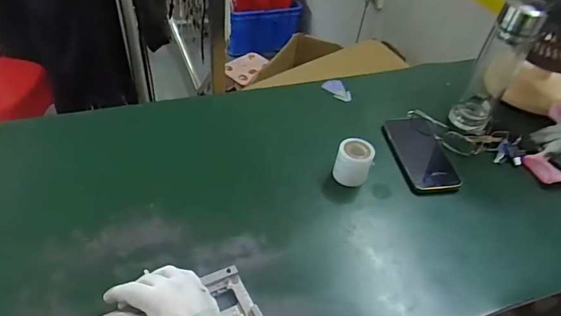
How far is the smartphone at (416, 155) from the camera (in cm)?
66.1
